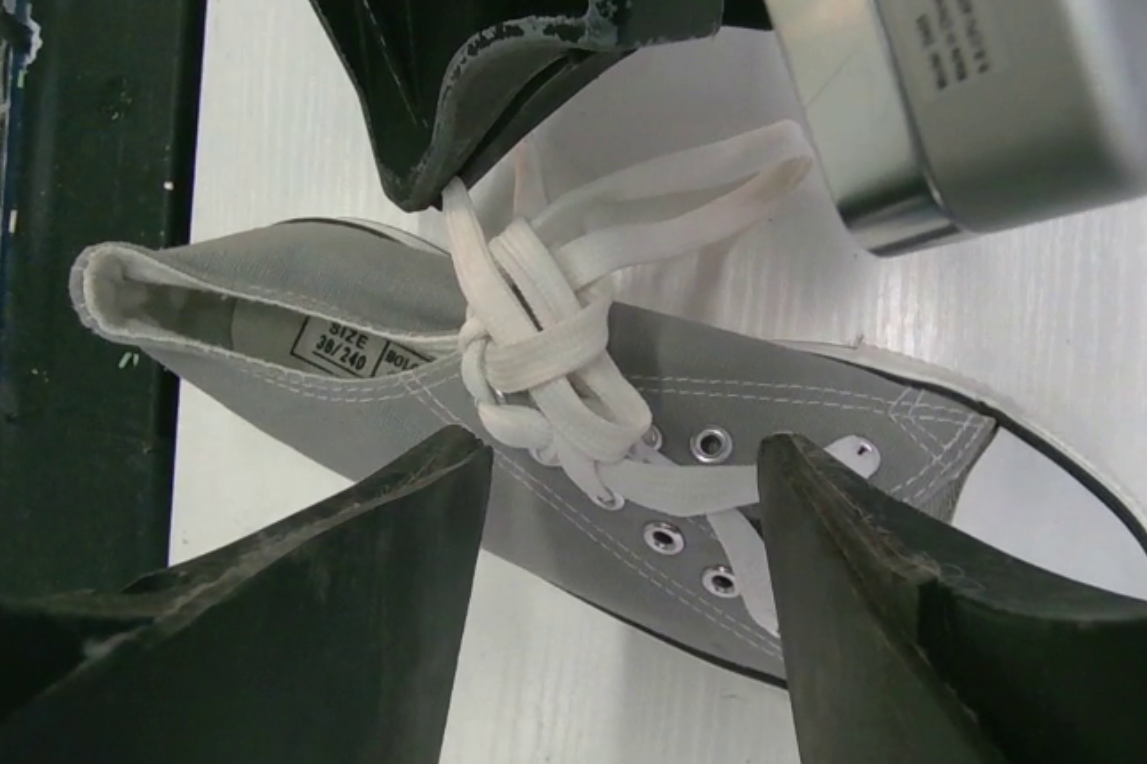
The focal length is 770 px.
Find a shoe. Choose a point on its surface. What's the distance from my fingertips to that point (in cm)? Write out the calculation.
Where the fingertips would meet: pixel (617, 451), depth ≈ 14.9 cm
Shoe: pixel (623, 400), depth ≈ 15.7 cm
Forward = object depth - fingertip depth = 15.7 - 14.9 = 0.8 cm
Right of the fingertips ≈ 0.1 cm
Down from the fingertips ≈ -0.9 cm
Straight-line distance = √(forward² + right² + down²) = √(0.8² + 0.1² + (-0.9)²) = 1.2 cm
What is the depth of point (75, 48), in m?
0.251
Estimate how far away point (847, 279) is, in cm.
20.9
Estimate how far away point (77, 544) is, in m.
0.252
